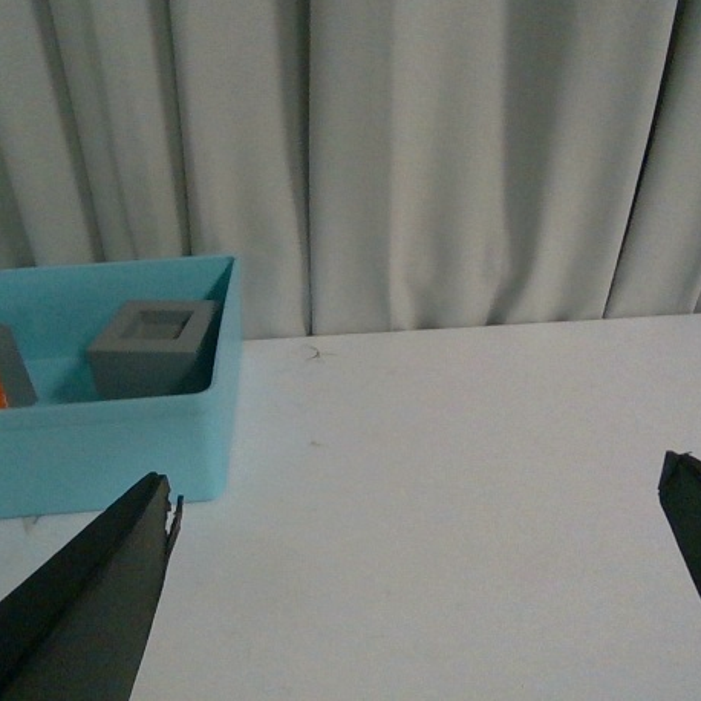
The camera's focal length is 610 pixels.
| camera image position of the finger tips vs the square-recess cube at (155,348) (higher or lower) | lower |
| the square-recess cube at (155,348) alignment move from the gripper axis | left by 157 mm, down by 177 mm |
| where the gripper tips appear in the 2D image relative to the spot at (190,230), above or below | below |
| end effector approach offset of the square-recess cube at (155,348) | 339 mm |
